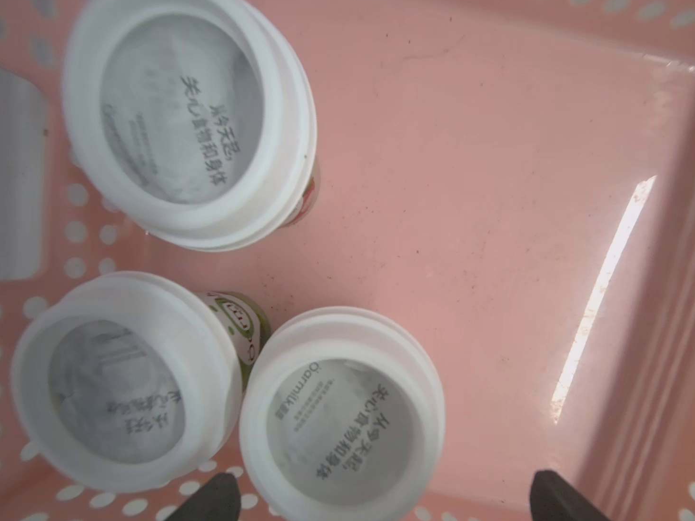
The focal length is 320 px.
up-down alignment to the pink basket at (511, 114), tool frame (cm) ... up: 9
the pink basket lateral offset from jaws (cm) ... right: 7
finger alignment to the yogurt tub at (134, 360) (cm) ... left: 7 and up: 2
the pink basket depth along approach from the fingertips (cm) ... 12
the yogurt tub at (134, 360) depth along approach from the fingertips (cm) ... 2
